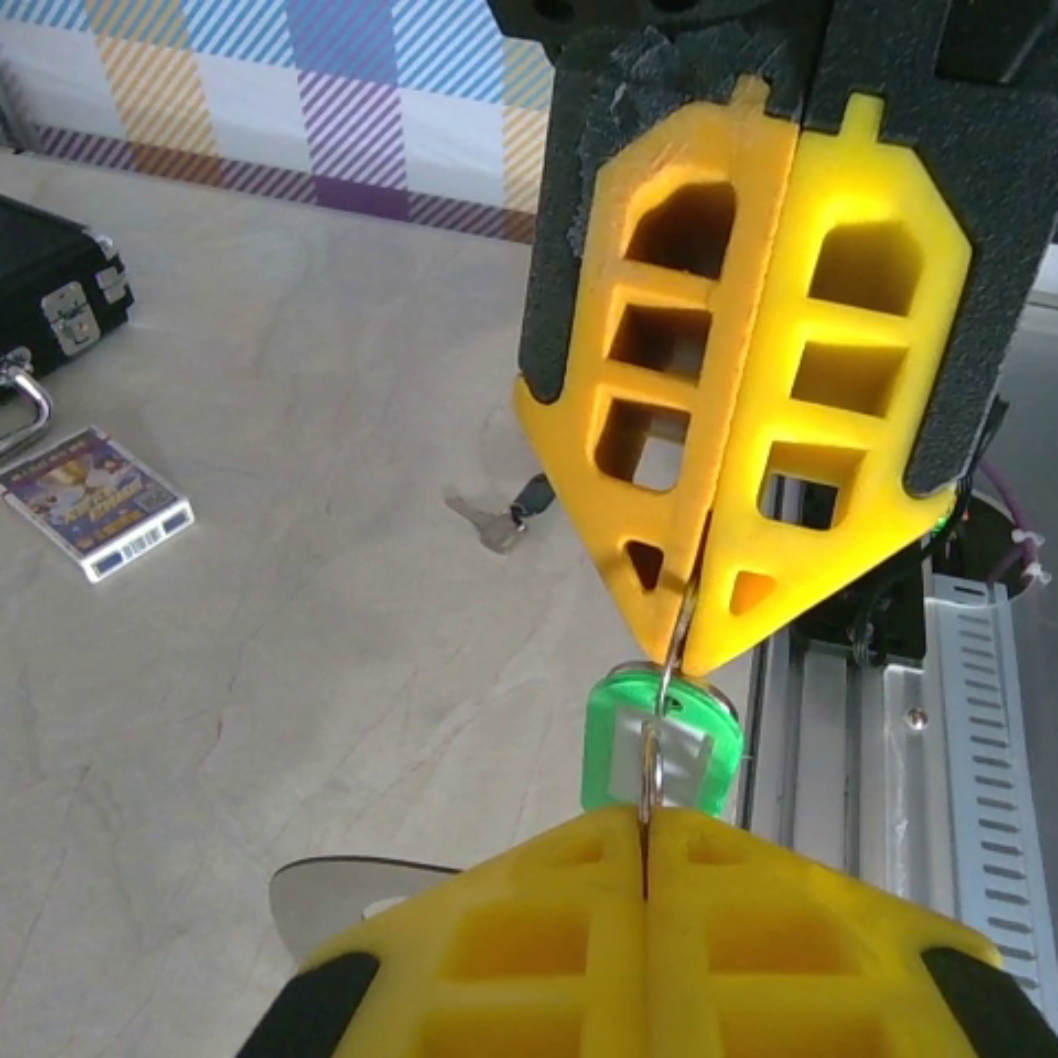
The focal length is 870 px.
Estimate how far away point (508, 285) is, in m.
0.653
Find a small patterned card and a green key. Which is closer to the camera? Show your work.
Small patterned card: pixel (84, 490), depth ≈ 45.1 cm
Green key: pixel (702, 737), depth ≈ 10.4 cm
Compare the depths: 10.4 < 45.1
Answer: green key
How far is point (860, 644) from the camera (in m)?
0.445
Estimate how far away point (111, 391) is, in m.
0.530
